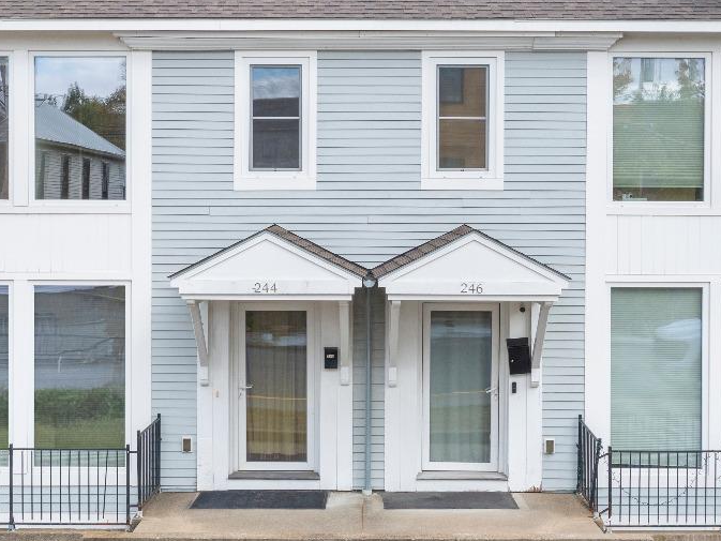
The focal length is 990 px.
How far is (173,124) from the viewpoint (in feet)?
34.0

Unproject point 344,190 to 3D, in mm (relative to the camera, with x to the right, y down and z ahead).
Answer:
(-169, -852, 10393)

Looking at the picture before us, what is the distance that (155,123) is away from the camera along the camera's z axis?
10.4 m

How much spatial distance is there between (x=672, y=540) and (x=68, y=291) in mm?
6615

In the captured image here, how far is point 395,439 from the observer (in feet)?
34.6

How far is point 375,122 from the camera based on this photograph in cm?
1037

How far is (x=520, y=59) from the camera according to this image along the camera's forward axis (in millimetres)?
10350

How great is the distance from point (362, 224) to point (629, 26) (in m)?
3.43

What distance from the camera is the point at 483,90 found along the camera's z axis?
10432 millimetres

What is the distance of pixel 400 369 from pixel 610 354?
2.23 meters

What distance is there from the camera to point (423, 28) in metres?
10.1

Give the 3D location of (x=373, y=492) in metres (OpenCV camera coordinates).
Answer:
(0.14, 2.33, 10.46)

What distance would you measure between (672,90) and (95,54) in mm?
6117

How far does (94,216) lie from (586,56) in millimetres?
5464

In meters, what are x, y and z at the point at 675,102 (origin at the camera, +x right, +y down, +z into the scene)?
(3.35, -1.79, 10.43)

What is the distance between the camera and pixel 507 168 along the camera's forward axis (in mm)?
10395

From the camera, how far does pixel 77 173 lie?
10422 mm

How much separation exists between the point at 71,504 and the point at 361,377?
10.6 feet
